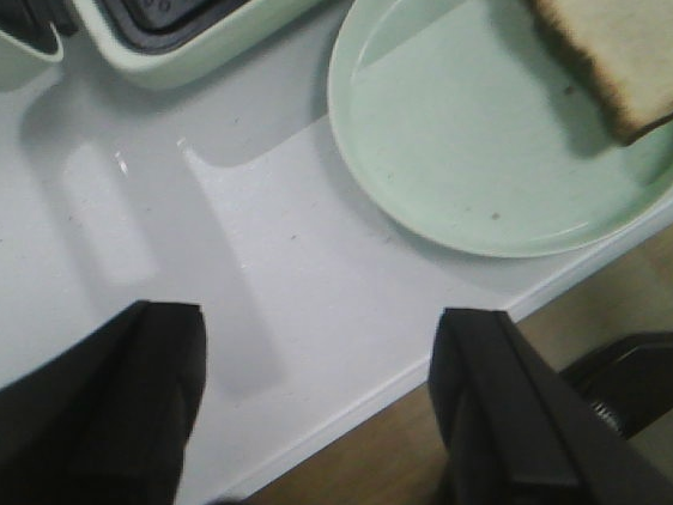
Checking the surface at (111, 391) against the surface at (490, 183), the farther from the camera turns out to be the surface at (490, 183).
In this image, the depth of the surface at (129, 425) is roughly 8.1 centimeters.
Judging by eye, the surface at (368, 205) is 31.2 centimeters from the camera.
Measured from the camera, the surface at (608, 40) is 27.3 centimeters away.
The segment joining the surface at (608, 40) and the surface at (368, 205) has a length of 13.8 centimeters.
The camera sees the surface at (477, 338) at a depth of 10.3 centimeters.
The z-distance from the camera to the surface at (5, 166) is 34.6 centimeters.
